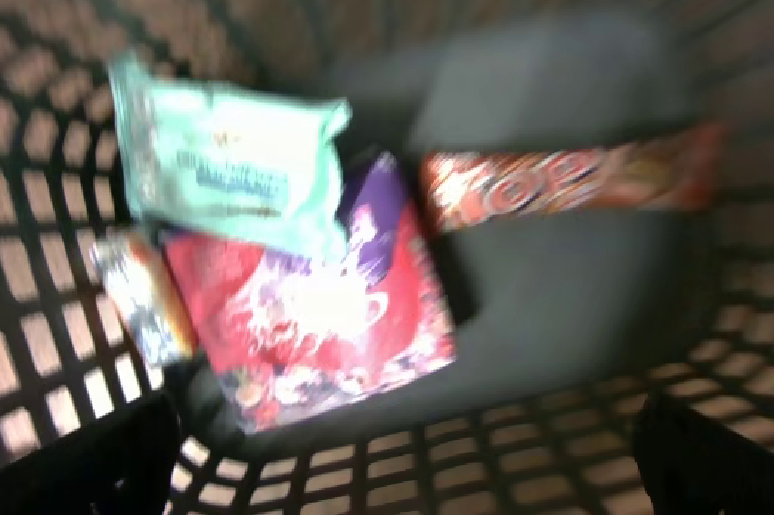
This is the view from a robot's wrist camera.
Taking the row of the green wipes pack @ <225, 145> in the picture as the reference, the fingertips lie below it.
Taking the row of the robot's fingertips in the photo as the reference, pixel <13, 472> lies below it.
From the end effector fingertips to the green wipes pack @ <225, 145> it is 17.8 cm.
